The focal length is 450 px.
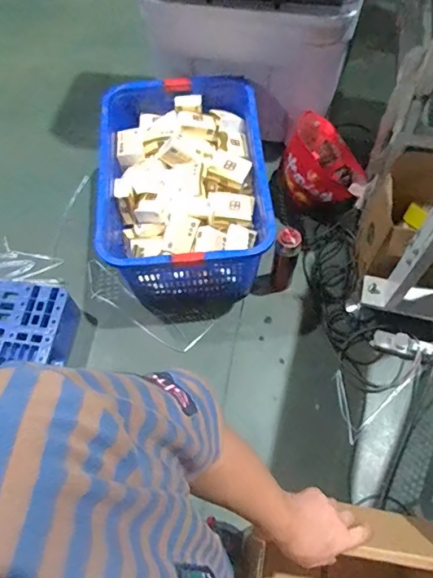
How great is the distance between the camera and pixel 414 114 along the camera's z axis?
1162 mm

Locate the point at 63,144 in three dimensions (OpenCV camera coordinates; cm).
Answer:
(-65.2, -61.4, 193.1)

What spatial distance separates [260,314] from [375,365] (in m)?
0.398

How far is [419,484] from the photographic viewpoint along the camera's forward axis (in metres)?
1.292

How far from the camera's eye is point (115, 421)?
0.761 feet

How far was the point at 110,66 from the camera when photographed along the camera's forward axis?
1.959 meters

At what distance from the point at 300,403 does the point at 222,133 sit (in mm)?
914

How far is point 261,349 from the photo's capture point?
4.847 feet

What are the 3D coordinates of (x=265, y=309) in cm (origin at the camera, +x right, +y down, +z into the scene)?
(16.6, 7.0, 153.1)

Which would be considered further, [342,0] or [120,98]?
[120,98]

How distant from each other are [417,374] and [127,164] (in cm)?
113.6

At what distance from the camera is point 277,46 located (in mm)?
1406

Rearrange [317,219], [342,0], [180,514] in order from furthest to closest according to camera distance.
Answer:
[317,219]
[342,0]
[180,514]

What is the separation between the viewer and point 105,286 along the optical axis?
5.271ft

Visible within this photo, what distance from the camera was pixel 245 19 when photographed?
54.24 inches

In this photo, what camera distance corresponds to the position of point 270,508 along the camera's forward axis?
0.481m

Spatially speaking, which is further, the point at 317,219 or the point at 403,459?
the point at 317,219

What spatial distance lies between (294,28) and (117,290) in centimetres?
100.6

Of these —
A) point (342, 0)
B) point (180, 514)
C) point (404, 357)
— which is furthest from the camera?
point (404, 357)

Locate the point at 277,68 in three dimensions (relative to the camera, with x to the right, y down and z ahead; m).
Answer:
(0.196, -0.702, 1.449)

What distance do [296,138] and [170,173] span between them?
0.441 meters

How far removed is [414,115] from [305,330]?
27.61 inches

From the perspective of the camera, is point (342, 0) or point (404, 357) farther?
point (404, 357)
